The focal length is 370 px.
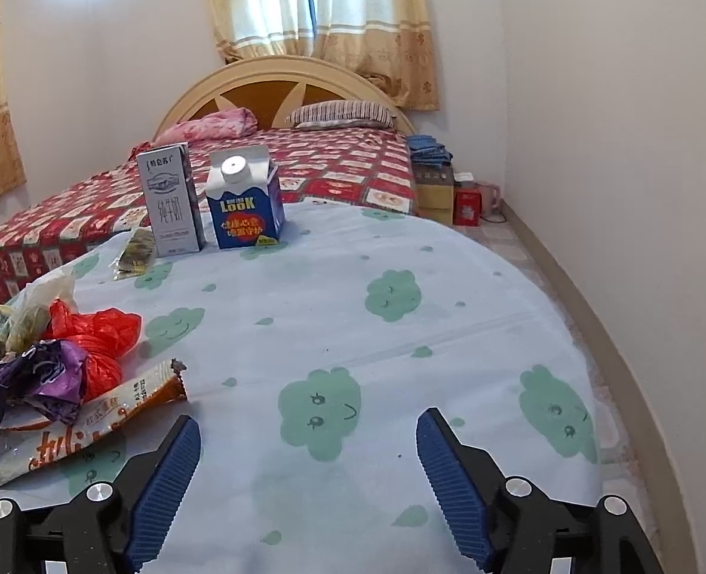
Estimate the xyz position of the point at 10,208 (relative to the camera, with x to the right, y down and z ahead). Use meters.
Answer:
(-2.257, -0.618, 1.640)

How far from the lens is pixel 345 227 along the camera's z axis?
1.394ft

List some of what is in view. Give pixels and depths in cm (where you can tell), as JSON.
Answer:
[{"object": "small dark packet", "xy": [137, 251], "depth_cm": 38.5}, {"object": "grey milk carton", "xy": [172, 200], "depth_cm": 38.0}, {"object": "blue carton", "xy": [247, 206], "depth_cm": 39.1}, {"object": "bed", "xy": [340, 170]}]

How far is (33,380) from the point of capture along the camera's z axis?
0.140 meters

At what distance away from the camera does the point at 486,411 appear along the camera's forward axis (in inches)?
6.97

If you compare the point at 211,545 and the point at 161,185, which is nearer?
the point at 211,545

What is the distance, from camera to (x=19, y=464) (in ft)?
0.407

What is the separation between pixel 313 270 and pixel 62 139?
2956 mm

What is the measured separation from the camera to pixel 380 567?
11.0cm

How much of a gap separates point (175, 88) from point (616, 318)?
3.065 meters

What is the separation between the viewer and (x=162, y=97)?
235.1cm

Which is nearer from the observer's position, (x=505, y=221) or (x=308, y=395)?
(x=308, y=395)

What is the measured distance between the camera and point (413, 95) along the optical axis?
2.192 metres

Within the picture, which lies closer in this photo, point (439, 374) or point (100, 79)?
point (439, 374)

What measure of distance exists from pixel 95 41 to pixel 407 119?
107.45 inches

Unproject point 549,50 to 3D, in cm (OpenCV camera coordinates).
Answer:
(100.3, -117.3, 134.6)

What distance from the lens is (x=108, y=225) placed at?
0.631 metres

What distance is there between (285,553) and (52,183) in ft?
9.914
